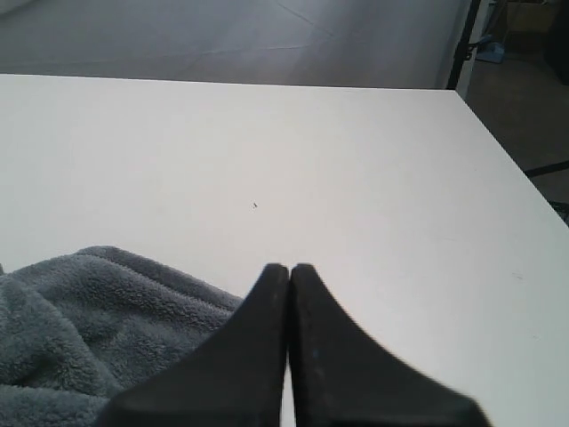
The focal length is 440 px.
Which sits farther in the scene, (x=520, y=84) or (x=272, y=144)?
(x=520, y=84)

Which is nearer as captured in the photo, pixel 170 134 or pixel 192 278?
pixel 192 278

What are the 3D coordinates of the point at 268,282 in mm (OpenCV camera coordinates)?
(-4, 20, 103)

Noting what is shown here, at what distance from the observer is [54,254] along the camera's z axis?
350mm

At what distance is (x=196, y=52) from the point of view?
3.680 feet

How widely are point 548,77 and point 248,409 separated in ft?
10.06

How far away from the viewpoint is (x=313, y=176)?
0.47m

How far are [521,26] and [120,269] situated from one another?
3.22m

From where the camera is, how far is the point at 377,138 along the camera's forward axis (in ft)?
1.78

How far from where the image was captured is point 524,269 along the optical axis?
373 millimetres

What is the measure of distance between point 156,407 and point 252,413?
0.038ft

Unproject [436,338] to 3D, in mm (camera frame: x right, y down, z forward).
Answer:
(108, 101, 312)

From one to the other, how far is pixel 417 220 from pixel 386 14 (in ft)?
2.65

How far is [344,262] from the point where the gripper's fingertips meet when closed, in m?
0.25

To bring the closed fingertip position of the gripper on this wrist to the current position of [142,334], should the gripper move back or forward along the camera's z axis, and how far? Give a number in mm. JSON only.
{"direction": "forward", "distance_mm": 163}

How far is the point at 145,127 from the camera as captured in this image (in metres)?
0.53

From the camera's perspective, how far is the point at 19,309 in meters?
0.25

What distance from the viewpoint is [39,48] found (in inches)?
42.91

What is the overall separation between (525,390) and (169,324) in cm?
23.5

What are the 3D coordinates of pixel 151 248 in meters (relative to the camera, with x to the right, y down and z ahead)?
(-0.109, 0.044, 0.364)

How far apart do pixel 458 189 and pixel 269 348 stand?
1.418 ft

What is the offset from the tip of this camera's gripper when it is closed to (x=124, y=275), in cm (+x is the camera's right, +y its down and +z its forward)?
(-10.9, 2.0, 17.6)

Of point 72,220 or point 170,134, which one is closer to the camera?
point 72,220

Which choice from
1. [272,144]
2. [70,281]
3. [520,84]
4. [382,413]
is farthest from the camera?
[520,84]

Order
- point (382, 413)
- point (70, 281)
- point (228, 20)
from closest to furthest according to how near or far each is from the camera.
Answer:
point (382, 413) < point (70, 281) < point (228, 20)

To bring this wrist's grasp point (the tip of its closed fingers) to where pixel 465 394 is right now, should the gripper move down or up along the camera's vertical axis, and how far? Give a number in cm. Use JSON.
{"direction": "down", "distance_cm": 9.3}

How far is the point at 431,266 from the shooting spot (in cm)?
36.9
